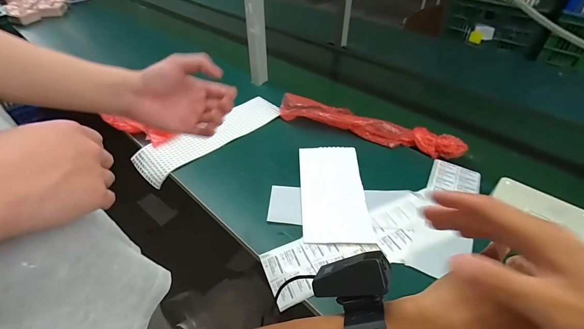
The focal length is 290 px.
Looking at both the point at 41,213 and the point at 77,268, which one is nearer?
the point at 41,213

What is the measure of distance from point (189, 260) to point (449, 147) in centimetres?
118.8

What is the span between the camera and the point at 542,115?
120.1 centimetres

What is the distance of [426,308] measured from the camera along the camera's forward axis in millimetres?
252

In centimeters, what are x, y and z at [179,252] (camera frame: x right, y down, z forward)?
(-52.5, 40.9, 136.9)

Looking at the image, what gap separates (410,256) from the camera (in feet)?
1.578

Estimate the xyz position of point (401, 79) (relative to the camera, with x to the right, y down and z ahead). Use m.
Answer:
(0.393, -0.305, 1.054)

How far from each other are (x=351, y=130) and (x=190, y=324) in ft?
2.309

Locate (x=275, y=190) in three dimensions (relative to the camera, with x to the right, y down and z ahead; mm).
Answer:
(-34, 53, 596)

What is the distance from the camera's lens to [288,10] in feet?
3.542

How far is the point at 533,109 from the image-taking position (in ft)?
4.047

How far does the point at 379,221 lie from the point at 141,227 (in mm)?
1199

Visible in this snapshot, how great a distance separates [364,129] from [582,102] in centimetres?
91.1

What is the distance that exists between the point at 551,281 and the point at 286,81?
815 millimetres

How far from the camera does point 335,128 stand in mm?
747

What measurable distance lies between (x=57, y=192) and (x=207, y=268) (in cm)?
123.2

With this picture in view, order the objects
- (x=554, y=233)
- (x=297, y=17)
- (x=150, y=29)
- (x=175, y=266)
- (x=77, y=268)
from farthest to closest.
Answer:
(x=150, y=29) > (x=175, y=266) > (x=297, y=17) > (x=77, y=268) > (x=554, y=233)

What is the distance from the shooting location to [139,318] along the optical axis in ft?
1.034

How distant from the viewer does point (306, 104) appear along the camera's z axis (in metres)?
0.716

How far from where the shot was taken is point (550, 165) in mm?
653

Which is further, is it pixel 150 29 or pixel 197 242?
pixel 150 29

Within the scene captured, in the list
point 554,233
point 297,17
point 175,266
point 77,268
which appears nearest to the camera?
point 554,233

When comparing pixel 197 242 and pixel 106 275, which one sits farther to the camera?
pixel 197 242
